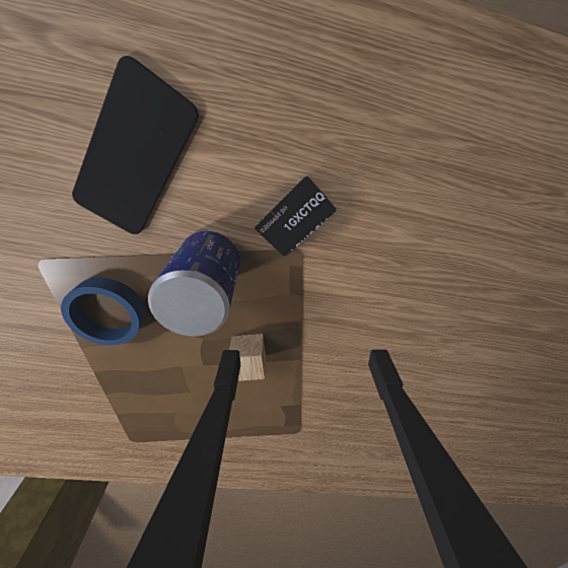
Along the camera's viewing axis, the phone at (133, 146) is 278 mm out.
Between the cube at (251, 356) and the can at (197, 285), the greater distance from the camera belongs to the cube.
Behind pixel (355, 67), at a greater camera distance, sits pixel (100, 405), by 224 mm.
The camera sees the card at (295, 216) at a depth of 327 mm.
